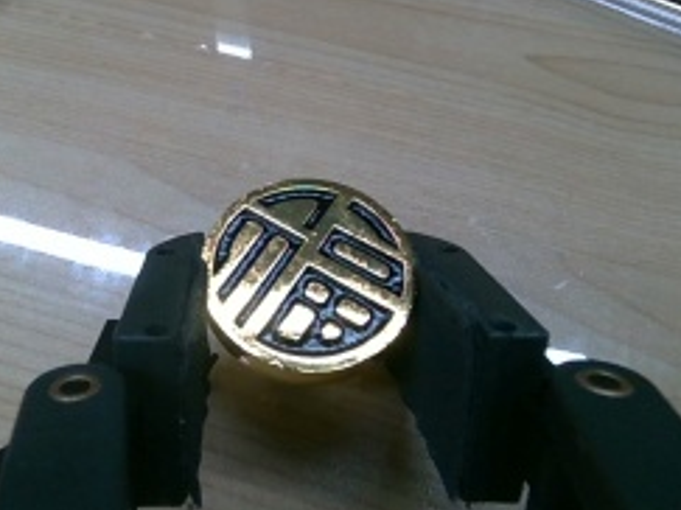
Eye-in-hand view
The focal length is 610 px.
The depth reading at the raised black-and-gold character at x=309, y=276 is 3.5 inches.
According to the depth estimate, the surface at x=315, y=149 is 5.5 inches from the camera.
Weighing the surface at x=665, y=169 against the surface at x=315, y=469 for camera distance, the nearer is the surface at x=315, y=469.
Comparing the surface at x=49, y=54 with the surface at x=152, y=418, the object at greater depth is the surface at x=49, y=54.
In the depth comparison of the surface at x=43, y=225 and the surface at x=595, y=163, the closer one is the surface at x=43, y=225.
